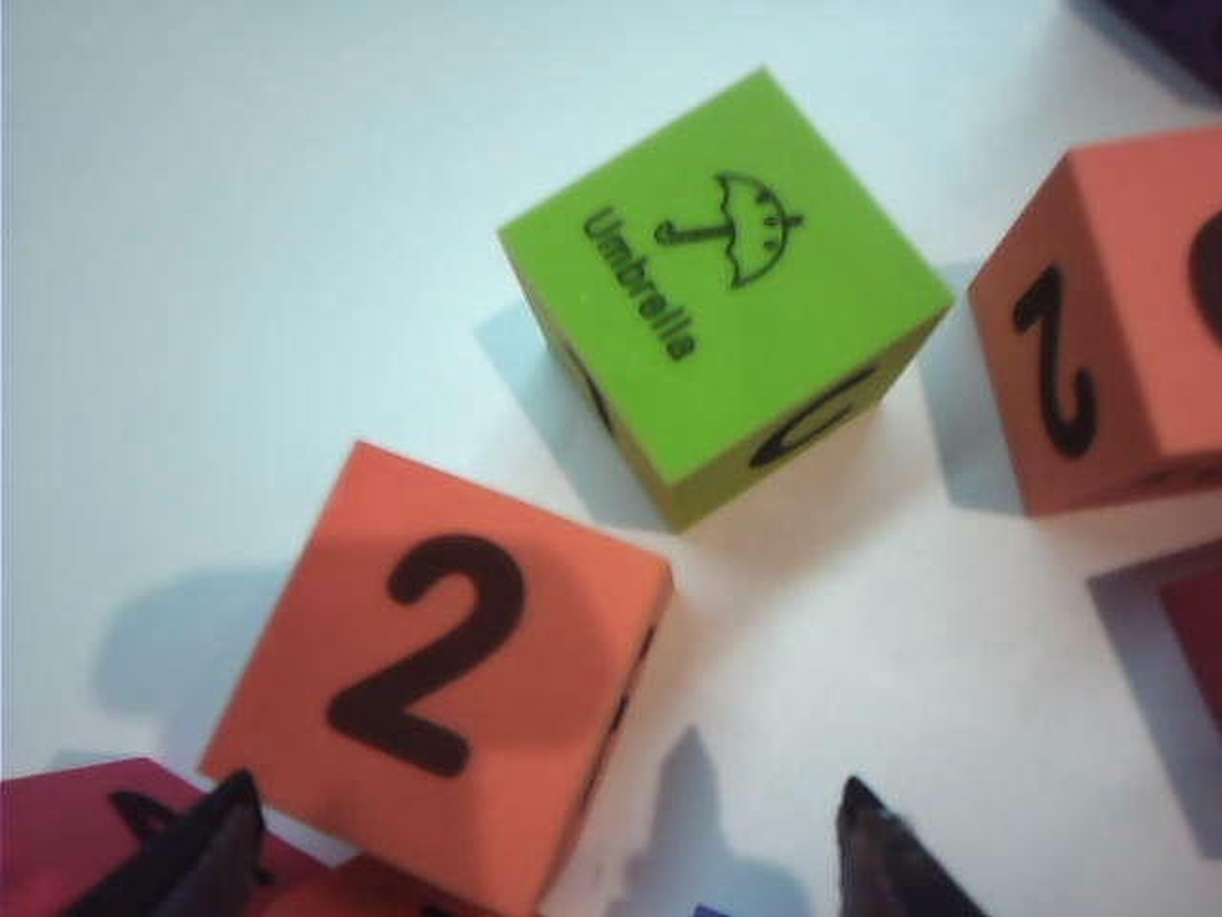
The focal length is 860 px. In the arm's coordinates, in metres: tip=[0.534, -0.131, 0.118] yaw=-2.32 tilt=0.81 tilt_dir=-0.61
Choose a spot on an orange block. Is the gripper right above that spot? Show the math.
Orange block: pixel (426, 705)
Spot straight below the gripper: (574, 795)
Offset right in the picture ≈ -0.020 m
Offset up in the picture ≈ 0.011 m
Picture right, in the arm's axes = (cos(yaw), sin(yaw)) = (cos(-2.32), sin(-2.32)) = (-0.681, -0.732)
Picture up, in the arm's axes = (-sin(yaw), cos(yaw)) = (0.732, -0.681)
Move = offset right · picture right + offset up · picture up = -0.020 · (-0.681, -0.732) + 0.011 · (0.732, -0.681) = (0.022, 0.007) m
Goal = tip + move = (0.534, -0.131) + (0.022, 0.007) = (0.556, -0.124) m
Distance to move = √(0.022² + 0.007²) = 0.023 m
Lined up (within 0.02 m)? 0.023 ≥ 0.02, so no
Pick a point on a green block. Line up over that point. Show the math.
Green block: pixel (722, 287)
Spot straight below the gripper: (574, 795)
Offset right in the picture ≈ 0.020 m
Offset up in the picture ≈ 0.073 m
Picture right, in the arm's axes = (cos(yaw), sin(yaw)) = (cos(-2.32), sin(-2.32)) = (-0.681, -0.732)
Picture up, in the arm's axes = (-sin(yaw), cos(yaw)) = (0.732, -0.681)
Move = offset right · picture right + offset up · picture up = 0.020 · (-0.681, -0.732) + 0.073 · (0.732, -0.681) = (0.040, -0.064) m
Goal = tip + move = (0.534, -0.131) + (0.040, -0.064) = (0.574, -0.195) m
Distance to move = √(0.040² + (-0.064)²) = 0.075 m
Already lined up (within 0.02 m)? 0.075 ≥ 0.02, so no
